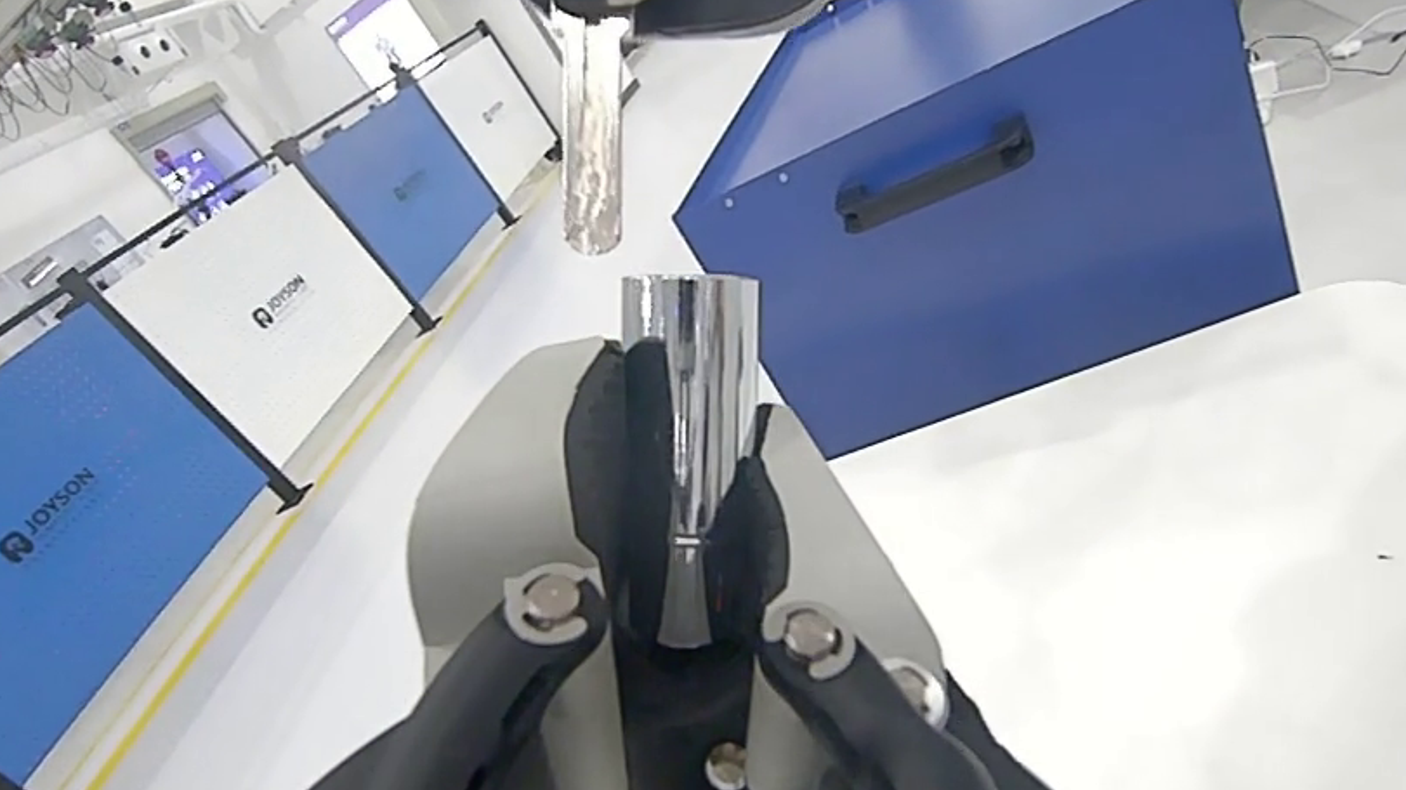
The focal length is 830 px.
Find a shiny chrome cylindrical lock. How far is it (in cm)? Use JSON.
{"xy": [689, 438], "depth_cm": 11.0}
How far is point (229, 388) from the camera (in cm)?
358.3
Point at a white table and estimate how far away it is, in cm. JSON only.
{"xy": [1363, 627], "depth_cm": 36.6}
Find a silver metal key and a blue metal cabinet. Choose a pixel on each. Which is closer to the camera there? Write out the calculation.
Silver metal key: at (594, 141), depth ≈ 10.7 cm
Blue metal cabinet: at (998, 177), depth ≈ 59.5 cm
Depths: 10.7 < 59.5
Answer: silver metal key
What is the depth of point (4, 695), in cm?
265.1
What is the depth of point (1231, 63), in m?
0.515
